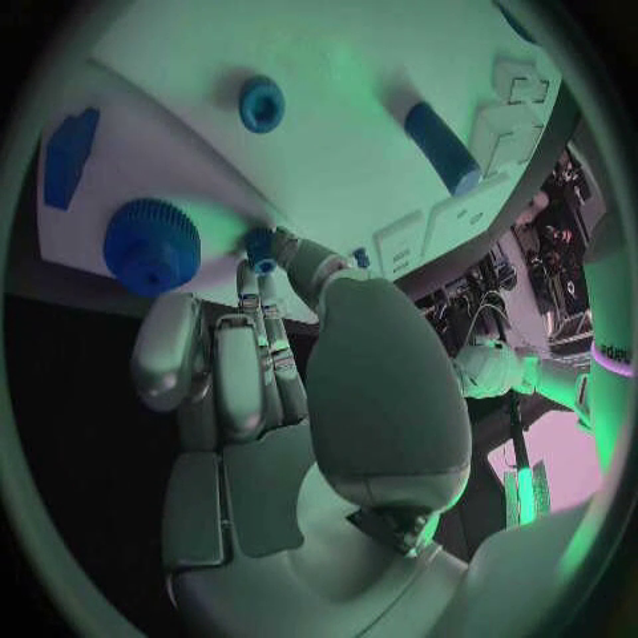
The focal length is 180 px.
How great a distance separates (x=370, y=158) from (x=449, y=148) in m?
0.044

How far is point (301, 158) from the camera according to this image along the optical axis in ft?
0.230

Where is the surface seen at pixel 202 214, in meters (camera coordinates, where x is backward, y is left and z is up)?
(-0.082, 0.062, 0.046)

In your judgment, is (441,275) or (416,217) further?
(441,275)

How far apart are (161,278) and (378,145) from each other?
13.1 cm

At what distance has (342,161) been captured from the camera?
0.256 feet

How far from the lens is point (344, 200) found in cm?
10.7

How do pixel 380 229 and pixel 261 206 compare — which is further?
pixel 380 229

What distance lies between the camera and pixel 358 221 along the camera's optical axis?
0.444ft

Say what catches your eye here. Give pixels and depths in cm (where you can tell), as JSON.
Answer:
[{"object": "blue cylinder", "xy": [443, 148], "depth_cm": 4.9}, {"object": "blue block", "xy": [69, 158]}, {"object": "blue gear", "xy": [152, 245]}]

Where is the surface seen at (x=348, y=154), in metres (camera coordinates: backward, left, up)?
(-0.075, -0.017, 0.066)

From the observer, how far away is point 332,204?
107 mm

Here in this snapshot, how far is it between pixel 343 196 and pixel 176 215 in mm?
98

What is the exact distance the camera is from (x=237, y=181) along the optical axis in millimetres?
76

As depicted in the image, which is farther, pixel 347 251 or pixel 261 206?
pixel 347 251

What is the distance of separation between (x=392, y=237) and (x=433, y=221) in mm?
53

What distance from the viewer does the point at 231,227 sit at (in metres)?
0.100

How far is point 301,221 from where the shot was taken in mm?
114
